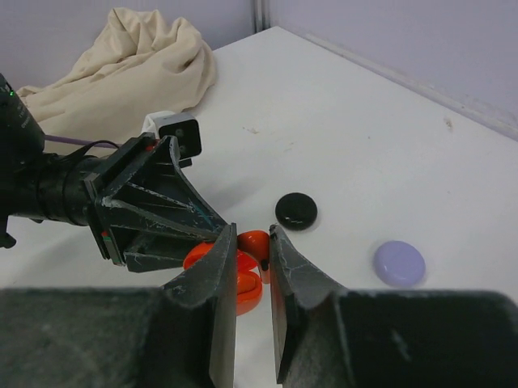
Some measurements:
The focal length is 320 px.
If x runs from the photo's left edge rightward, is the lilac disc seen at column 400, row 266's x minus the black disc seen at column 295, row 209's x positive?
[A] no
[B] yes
B
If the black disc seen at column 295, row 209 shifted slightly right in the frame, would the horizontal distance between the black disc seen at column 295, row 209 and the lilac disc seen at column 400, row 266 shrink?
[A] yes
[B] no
A
